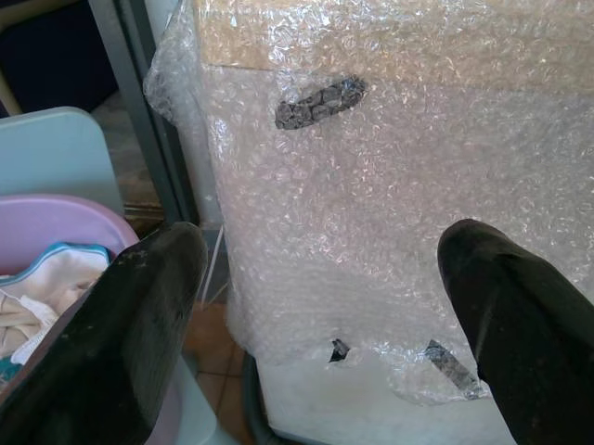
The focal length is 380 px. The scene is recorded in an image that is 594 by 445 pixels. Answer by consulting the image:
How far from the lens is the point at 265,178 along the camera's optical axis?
9.89 inches

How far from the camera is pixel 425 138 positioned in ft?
0.698

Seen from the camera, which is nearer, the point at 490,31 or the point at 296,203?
the point at 490,31

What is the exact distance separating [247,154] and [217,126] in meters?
0.027

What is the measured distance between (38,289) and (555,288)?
0.483 m

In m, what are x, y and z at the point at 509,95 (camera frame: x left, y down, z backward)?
(-0.110, -0.066, -0.191)

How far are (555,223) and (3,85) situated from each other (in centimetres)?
150.6

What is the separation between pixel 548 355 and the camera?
6.1cm

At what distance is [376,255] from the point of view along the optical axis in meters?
0.262

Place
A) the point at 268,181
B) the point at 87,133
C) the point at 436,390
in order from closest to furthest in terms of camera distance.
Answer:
the point at 268,181 < the point at 436,390 < the point at 87,133

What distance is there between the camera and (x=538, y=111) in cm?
19.2

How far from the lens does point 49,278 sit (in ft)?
1.384

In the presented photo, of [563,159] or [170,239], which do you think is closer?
[170,239]

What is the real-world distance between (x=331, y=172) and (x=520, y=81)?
4.41 inches

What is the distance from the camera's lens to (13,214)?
0.420m

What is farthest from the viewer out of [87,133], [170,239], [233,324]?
[87,133]

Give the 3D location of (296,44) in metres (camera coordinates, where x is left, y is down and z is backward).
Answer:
(0.000, -0.097, -0.202)

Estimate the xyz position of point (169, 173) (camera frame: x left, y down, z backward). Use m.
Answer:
(0.311, -0.117, -0.910)

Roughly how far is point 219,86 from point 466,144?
5.91 inches

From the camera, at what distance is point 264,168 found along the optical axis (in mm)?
247

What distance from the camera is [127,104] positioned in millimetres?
796

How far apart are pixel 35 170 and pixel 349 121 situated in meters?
0.425
